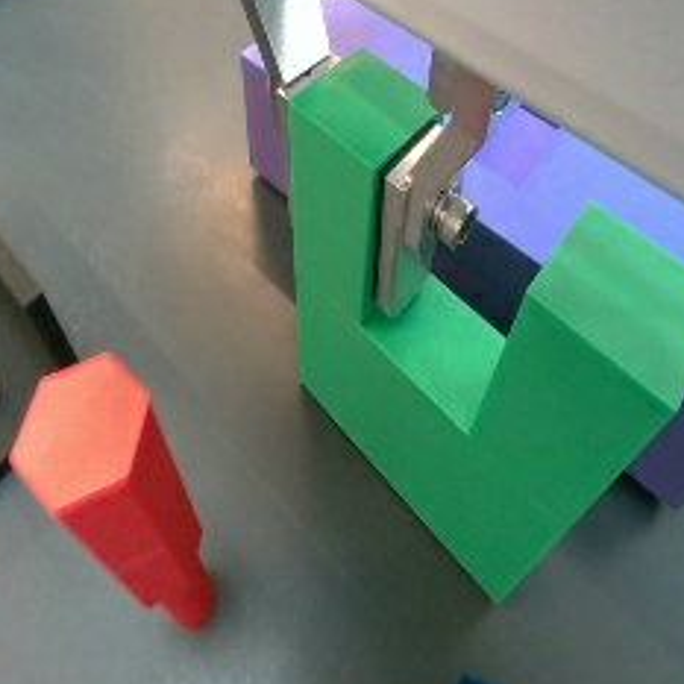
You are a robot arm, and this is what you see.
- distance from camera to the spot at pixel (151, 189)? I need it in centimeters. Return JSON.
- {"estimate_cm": 24.3}
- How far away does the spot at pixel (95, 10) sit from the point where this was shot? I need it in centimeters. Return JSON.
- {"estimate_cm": 31.7}
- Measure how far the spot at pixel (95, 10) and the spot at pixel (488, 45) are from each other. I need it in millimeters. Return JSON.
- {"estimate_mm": 346}
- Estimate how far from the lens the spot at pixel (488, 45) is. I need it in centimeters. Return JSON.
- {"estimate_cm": 7.2}
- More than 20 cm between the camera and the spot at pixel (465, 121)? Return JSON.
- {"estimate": false}
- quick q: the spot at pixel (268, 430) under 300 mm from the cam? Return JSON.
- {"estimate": true}
